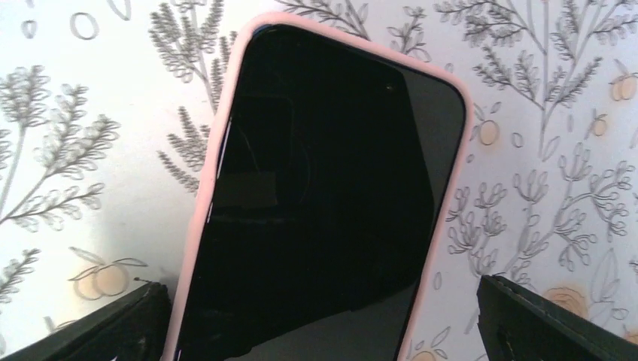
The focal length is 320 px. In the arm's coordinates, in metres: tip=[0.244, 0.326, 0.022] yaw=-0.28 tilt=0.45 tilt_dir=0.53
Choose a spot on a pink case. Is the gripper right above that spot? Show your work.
Pink case: pixel (271, 18)
Going straight down, the gripper lands at: (318, 285)
Error right in the image ≈ -0.013 m
Error up in the image ≈ 0.081 m
Image right, in the arm's axes = (cos(yaw), sin(yaw)) = (cos(-0.28), sin(-0.28)) = (0.961, -0.276)
Image up, in the arm's axes = (-sin(yaw), cos(yaw)) = (0.276, 0.961)
Move = error right · image right + error up · image up = -0.013 · (0.961, -0.276) + 0.081 · (0.276, 0.961) = (0.010, 0.081) m
Target = tip + move = (0.244, 0.326) + (0.010, 0.081) = (0.254, 0.407) m
Length of the move = √(0.010² + 0.081²) = 0.082 m
Lined up (within 0.02 m)? 0.082 ≥ 0.02, so no
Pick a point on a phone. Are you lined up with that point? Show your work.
Phone: pixel (341, 122)
Going straight down, the gripper lands at: (318, 285)
Error right in the image ≈ 0.007 m
Error up in the image ≈ 0.052 m
Image right, in the arm's axes = (cos(yaw), sin(yaw)) = (cos(-0.28), sin(-0.28)) = (0.961, -0.276)
Image up, in the arm's axes = (-sin(yaw), cos(yaw)) = (0.276, 0.961)
Move = error right · image right + error up · image up = 0.007 · (0.961, -0.276) + 0.052 · (0.276, 0.961) = (0.021, 0.048) m
Target = tip + move = (0.244, 0.326) + (0.021, 0.048) = (0.265, 0.374) m
Length of the move = √(0.021² + 0.048²) = 0.052 m
Lined up (within 0.02 m)? 0.052 ≥ 0.02, so no
